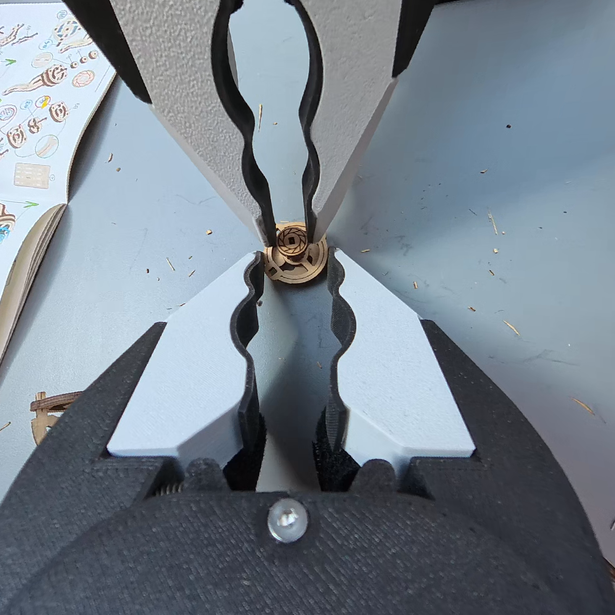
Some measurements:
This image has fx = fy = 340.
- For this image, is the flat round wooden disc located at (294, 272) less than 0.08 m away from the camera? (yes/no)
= No
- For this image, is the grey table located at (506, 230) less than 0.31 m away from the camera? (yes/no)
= Yes
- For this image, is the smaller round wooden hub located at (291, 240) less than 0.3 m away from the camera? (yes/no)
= Yes
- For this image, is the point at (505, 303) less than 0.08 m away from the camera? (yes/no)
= No
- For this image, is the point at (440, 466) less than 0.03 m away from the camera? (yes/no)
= No
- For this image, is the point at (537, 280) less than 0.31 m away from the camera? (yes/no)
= Yes
